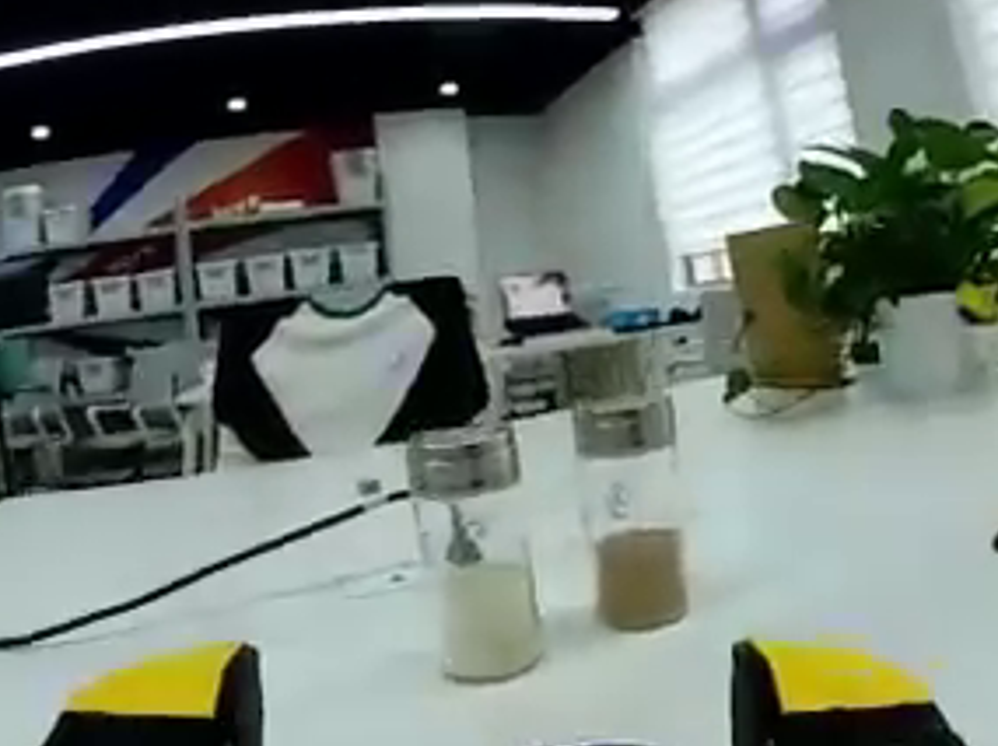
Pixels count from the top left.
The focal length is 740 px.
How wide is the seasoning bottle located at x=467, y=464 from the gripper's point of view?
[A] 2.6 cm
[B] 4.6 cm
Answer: B
